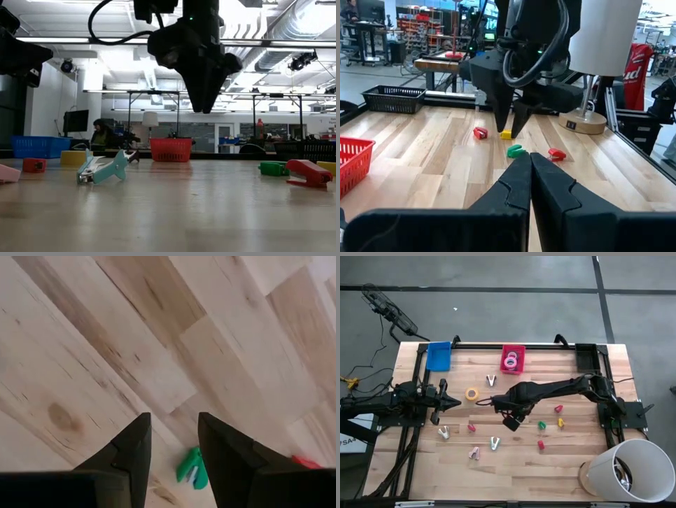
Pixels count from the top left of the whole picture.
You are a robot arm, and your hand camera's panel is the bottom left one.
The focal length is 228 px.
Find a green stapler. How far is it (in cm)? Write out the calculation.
Pixel: (192, 467)
Edge pixels: (186, 455), (195, 489)
Span in the image = sqrt((195 - 186)^2 + (489 - 455)^2) = 35 px
Actual span: about 3.2 cm
Distance = focal length * actual span / span in the image = 228 * 3.2 / 35 = 20.8 cm
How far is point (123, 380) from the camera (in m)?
0.193
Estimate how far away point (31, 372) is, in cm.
18.5
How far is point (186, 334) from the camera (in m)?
0.184
